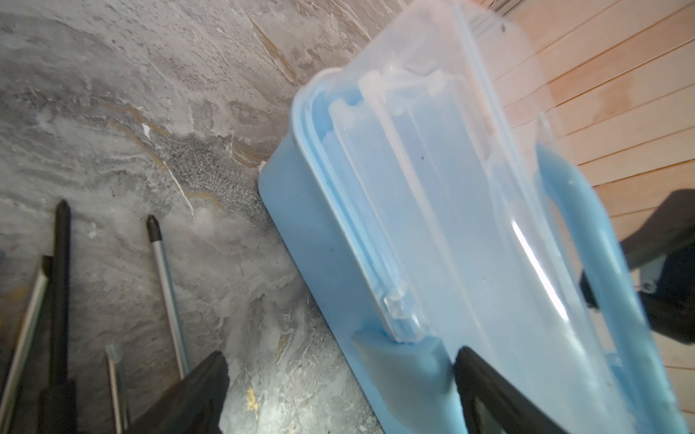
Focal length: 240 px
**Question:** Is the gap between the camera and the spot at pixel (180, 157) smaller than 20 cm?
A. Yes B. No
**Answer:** A.

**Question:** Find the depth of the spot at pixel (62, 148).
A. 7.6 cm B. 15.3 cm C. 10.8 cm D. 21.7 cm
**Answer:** C.

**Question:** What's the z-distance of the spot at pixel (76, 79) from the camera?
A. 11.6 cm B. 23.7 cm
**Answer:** A.

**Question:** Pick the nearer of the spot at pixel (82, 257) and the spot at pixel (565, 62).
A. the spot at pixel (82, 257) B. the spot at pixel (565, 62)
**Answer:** A.

